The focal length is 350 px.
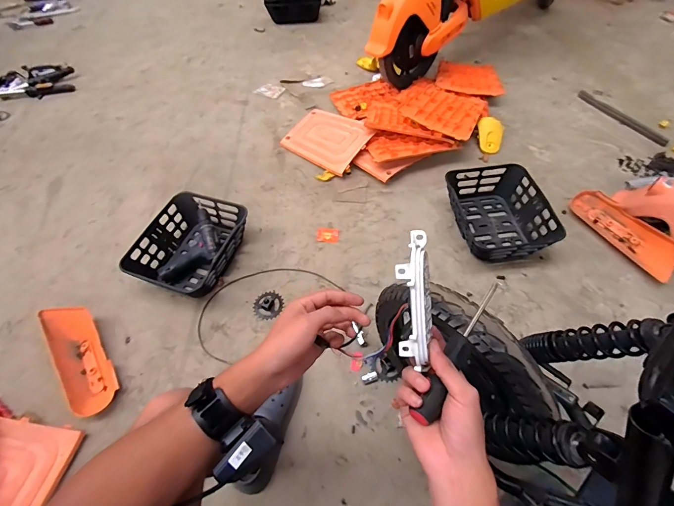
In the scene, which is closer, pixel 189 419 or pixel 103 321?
pixel 189 419

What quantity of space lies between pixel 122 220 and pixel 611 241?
1.625m

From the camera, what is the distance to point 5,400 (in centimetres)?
89.1

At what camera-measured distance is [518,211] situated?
44.53 inches

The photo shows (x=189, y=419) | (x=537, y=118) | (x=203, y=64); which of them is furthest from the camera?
(x=203, y=64)

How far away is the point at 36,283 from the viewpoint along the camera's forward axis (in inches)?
42.16

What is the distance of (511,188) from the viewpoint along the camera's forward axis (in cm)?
116.6

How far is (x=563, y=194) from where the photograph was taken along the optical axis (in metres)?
1.207

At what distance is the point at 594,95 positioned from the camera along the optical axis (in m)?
1.540

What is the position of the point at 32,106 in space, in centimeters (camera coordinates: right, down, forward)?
(-147.1, -71.0, 167.4)

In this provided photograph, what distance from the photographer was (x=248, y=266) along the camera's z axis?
1.088 metres

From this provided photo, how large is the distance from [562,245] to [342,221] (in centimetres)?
72.1

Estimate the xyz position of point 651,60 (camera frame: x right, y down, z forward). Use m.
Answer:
(1.527, -0.932, 1.677)

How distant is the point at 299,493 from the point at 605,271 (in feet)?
3.345

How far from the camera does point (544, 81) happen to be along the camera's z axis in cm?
164.1

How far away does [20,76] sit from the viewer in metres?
1.738

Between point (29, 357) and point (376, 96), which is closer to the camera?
point (29, 357)

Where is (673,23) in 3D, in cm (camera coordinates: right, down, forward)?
(181.1, -123.5, 186.3)

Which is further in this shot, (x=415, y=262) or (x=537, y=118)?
(x=537, y=118)

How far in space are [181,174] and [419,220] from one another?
36.60 inches

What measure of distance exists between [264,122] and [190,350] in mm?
1012

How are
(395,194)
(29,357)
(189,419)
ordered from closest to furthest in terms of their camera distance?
(189,419) → (29,357) → (395,194)

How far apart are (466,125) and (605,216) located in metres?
0.546
